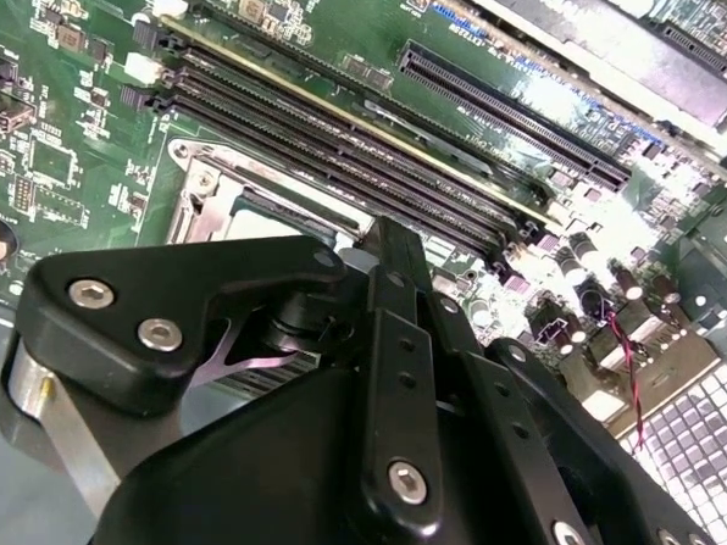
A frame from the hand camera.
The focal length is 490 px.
which of the point at <693, 240> and the point at <315, 395> does the camera see from farther away
Use a full sentence.
=> Of the two, the point at <693, 240> and the point at <315, 395>, the farther is the point at <693, 240>.
How far is the point at <414, 348> from me, looking through this camera? Use a full sentence.
=> From where the picture was taken, the point at <414, 348> is about 9.5 centimetres away.
Taking the point at <484, 168> as the closer one, how much farther is the point at <72, 189>? Use a full sentence.
=> Along the optical axis, the point at <72, 189> is offset behind the point at <484, 168> by 3.3 centimetres.
Looking at this photo, is the point at <397, 70> farther from the camera than the point at <571, 318>?
=> no
